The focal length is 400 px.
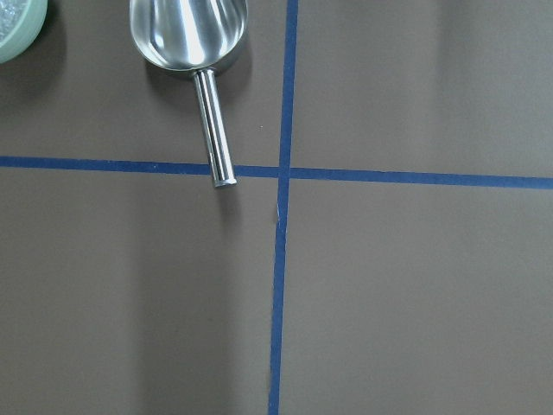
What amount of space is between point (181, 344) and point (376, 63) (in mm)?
313

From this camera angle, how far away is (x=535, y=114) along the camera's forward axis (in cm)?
36.0

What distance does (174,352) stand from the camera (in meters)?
0.371

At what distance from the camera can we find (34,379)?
37.3 centimetres

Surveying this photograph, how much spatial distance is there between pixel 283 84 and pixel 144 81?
127 mm

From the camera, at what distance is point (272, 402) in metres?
0.370

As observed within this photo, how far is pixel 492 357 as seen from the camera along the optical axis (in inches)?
14.39

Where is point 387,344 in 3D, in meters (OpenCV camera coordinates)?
(0.101, 0.127, 0.367)

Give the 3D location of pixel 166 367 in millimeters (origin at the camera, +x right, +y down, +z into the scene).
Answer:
(-103, 150, 371)

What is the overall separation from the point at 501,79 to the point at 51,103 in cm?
41.0

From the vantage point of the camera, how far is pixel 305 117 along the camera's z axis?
0.363 metres

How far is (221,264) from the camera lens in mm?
368

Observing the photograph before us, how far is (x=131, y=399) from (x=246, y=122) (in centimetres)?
27.8

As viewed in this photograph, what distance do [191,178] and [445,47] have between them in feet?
0.848

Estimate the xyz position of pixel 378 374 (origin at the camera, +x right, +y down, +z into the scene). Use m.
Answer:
(0.092, 0.155, 0.367)

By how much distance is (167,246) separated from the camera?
1.209 feet

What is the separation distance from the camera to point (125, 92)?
14.39 inches

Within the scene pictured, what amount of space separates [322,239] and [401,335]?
0.373 ft
